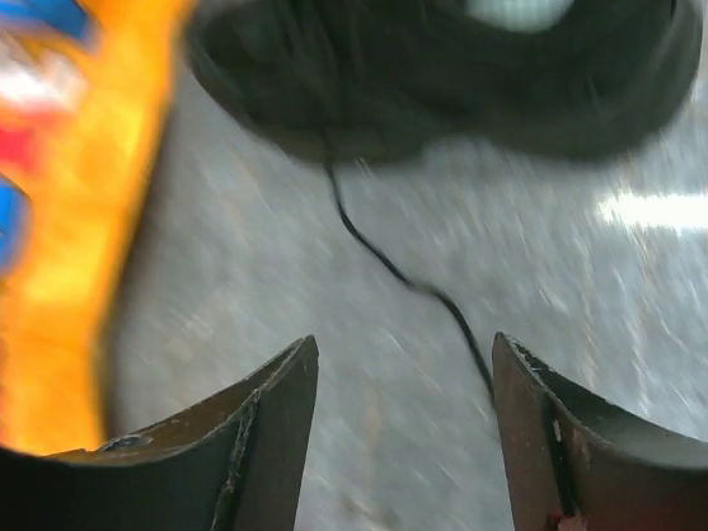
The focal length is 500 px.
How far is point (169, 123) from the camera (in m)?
0.368
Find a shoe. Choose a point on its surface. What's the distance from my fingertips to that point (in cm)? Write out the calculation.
Where the fingertips would meet: pixel (404, 348), depth ~ 14.9 cm
Shoe: pixel (340, 69), depth ~ 24.0 cm
Ahead = object depth - fingertip depth = 24.0 - 14.9 = 9.1 cm
Right of the fingertips ~ -3.2 cm
Down from the fingertips ~ -12.4 cm
Straight-line distance = sqrt(ahead**2 + right**2 + down**2) = sqrt(9.1**2 + (-3.2)**2 + (-12.4)**2) = 15.7 cm
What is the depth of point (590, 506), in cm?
7.1
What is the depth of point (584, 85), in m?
0.202
